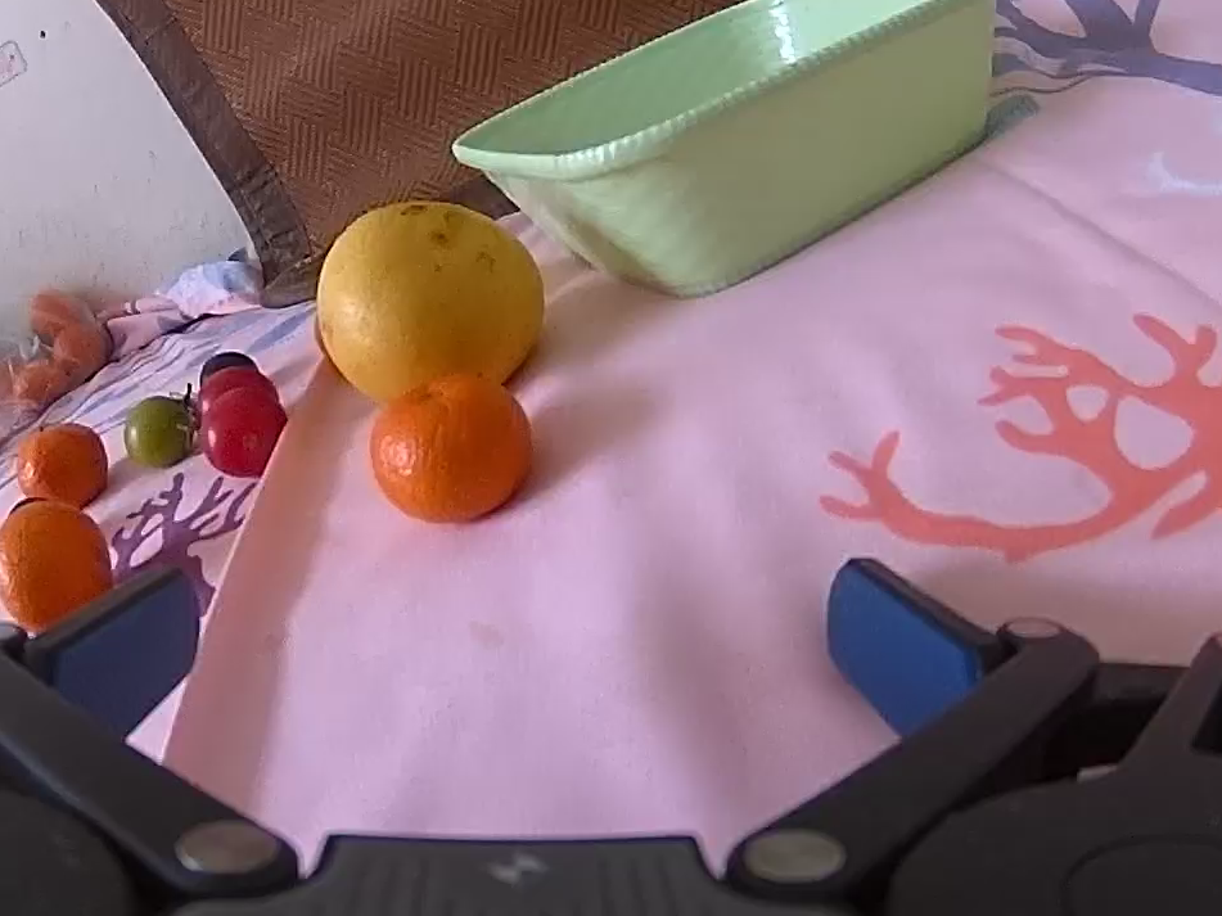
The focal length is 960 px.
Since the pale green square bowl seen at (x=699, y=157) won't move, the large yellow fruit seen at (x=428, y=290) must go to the right in the image to meet it.
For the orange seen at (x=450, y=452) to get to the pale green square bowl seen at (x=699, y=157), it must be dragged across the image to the right.
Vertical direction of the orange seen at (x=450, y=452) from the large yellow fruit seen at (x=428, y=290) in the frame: down
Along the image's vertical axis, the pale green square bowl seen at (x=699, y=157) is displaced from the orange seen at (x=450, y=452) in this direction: up.
